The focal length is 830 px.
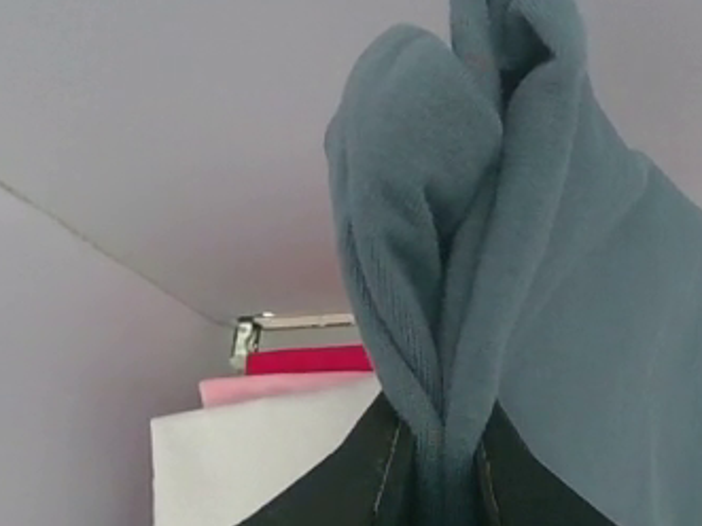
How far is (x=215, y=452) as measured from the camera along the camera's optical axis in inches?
16.65

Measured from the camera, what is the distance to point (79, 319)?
0.454m

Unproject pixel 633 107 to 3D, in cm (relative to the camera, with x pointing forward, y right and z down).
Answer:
(31.1, 10.8, -6.0)

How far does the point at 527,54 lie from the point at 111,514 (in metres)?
0.393

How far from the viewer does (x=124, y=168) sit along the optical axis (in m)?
0.395

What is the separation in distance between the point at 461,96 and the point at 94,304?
0.373 metres

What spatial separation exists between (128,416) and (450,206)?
390mm

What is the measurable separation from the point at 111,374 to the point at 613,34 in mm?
324

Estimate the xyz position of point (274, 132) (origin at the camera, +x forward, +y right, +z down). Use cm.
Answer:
(35.7, -3.1, -5.4)

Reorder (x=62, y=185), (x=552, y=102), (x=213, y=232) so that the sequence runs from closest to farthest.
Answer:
(x=552, y=102) → (x=62, y=185) → (x=213, y=232)

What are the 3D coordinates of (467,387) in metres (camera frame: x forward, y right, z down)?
(0.113, 0.016, 0.017)

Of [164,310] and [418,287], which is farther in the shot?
[164,310]

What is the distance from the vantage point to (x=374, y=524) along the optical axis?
8.3 centimetres

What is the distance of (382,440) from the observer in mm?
111

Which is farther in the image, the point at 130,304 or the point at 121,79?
the point at 130,304

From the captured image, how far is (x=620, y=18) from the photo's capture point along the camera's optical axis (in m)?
0.270

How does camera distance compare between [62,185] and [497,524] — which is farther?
[62,185]

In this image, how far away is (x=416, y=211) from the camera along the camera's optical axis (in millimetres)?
123

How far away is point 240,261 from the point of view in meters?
0.473

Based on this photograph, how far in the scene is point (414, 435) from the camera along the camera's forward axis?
11.3cm

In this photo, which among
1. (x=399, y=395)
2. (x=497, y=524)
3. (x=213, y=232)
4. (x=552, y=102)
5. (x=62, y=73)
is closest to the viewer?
(x=497, y=524)

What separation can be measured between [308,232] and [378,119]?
12.32 inches

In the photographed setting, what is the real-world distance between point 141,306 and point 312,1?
268 mm
